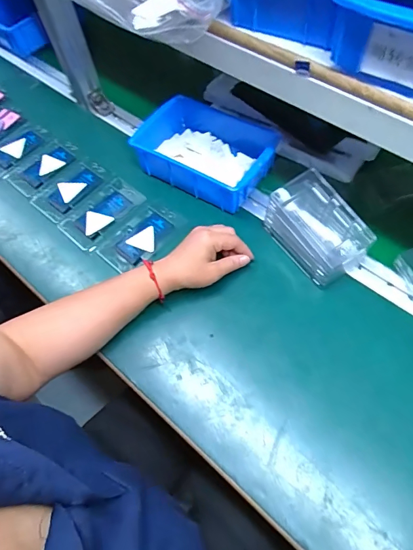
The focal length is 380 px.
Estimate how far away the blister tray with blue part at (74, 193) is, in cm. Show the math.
Edge pixels: (43, 214), (97, 164)
Actual size ≈ 12.3 cm
Size in pixels = √((97 - 43)² + (214 - 164)²) = 74 px
Distance from the camera = focal length × actual size / size in pixels = 380 × 12.3 / 74 = 63.2 cm
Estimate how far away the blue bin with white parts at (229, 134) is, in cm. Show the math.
Edge pixels: (144, 120), (263, 178)
Actual size ≈ 21.1 cm
Size in pixels = √((263 - 144)² + (178 - 120)²) = 132 px
Distance from the camera = focal length × actual size / size in pixels = 380 × 21.1 / 132 = 60.7 cm
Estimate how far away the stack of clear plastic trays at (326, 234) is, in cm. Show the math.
Edge pixels: (278, 188), (351, 270)
Actual size ≈ 14.9 cm
Size in pixels = √((351 - 278)² + (270 - 188)²) = 110 px
Distance from the camera = focal length × actual size / size in pixels = 380 × 14.9 / 110 = 51.5 cm
